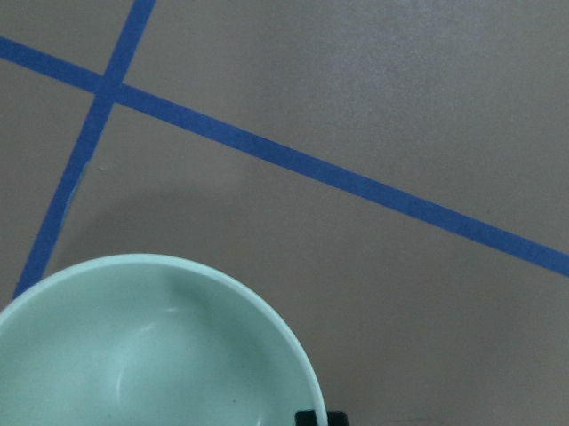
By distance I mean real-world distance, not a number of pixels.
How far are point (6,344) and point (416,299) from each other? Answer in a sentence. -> The actual distance between point (6,344) and point (416,299) is close to 17.7 cm.
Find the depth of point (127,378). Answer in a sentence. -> Point (127,378) appears at a camera distance of 18.6 cm.
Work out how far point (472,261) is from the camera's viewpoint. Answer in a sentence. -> Looking through the camera, point (472,261) is about 20.4 cm away.
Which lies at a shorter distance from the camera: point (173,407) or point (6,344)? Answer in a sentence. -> Looking at point (173,407) and point (6,344), what sits nearer the lens is point (6,344).
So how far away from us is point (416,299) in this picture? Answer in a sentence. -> Along the camera's viewing axis, point (416,299) is 20.4 cm out.
